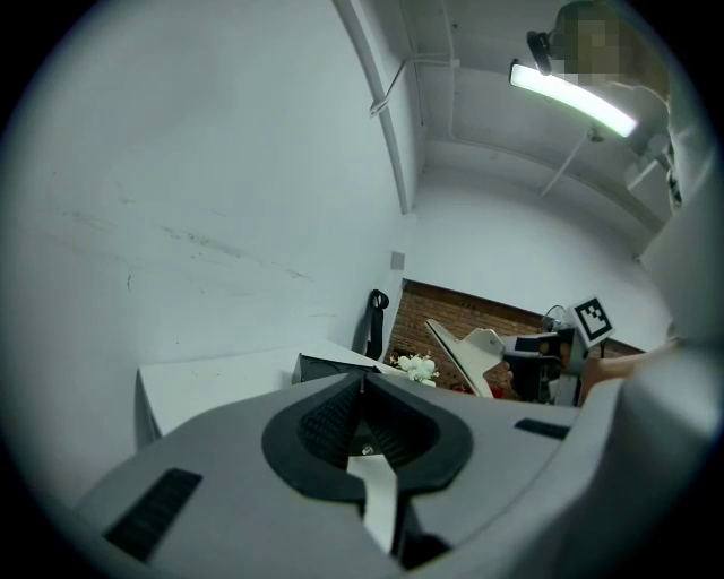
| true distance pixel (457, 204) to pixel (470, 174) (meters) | 0.61 |
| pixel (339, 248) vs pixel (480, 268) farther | pixel (480, 268) |
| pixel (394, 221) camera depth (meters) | 1.67 |
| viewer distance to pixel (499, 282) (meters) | 1.66 |
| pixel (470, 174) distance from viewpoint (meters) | 1.93 |
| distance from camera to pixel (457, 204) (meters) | 1.91 |
